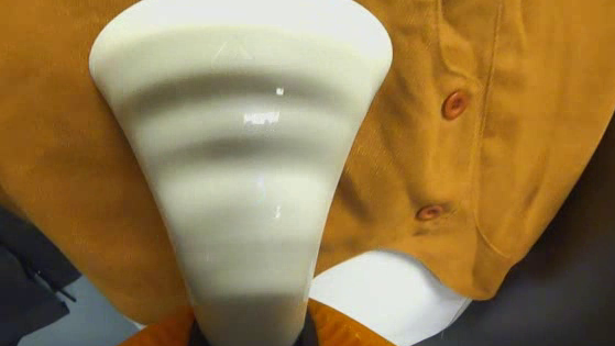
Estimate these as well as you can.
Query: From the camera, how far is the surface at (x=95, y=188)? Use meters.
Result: 0.128 m
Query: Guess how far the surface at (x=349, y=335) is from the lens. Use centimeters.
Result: 11.3 cm
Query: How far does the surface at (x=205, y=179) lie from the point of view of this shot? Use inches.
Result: 4.1 in
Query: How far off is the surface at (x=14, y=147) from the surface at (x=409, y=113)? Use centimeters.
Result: 16.2 cm
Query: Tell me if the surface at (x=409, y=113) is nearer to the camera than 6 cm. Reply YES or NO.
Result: NO
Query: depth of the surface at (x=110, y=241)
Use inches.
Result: 5.6 in
